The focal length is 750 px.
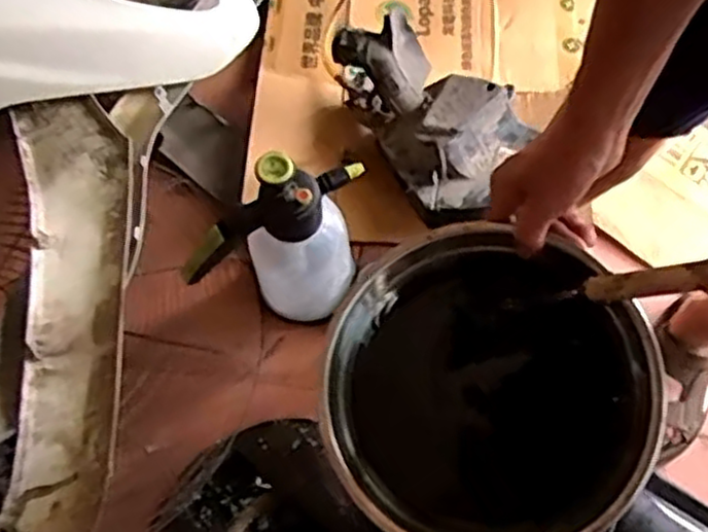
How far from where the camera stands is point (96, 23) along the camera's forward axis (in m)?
1.037

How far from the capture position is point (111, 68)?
104.9 cm

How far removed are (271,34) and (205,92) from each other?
0.526ft

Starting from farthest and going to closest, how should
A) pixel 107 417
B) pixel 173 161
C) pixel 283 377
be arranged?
pixel 173 161
pixel 283 377
pixel 107 417

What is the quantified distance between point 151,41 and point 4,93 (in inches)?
7.92

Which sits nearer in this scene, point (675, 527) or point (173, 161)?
point (675, 527)

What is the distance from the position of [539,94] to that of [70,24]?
2.234 ft

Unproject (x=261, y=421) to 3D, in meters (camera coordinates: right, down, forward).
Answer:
(-0.116, 0.199, 0.990)

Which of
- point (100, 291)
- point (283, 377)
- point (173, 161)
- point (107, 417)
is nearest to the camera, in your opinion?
point (107, 417)

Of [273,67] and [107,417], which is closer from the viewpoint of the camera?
[107,417]

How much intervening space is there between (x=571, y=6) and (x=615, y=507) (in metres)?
0.943

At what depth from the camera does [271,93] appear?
1.137 metres

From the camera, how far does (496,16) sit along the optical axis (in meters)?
1.214

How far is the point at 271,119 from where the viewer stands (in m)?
1.095

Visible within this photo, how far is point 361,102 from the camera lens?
1072 mm

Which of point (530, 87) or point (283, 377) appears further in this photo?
point (530, 87)

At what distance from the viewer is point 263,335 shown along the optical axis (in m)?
1.037

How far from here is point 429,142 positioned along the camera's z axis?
3.290 ft

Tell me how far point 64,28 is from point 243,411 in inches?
22.12

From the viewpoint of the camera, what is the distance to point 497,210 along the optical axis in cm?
60.0

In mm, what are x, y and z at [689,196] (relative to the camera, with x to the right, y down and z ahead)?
(510, -107, 1098)

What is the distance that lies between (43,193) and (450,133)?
1.721 ft

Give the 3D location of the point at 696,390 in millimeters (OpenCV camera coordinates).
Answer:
(440, 159, 939)
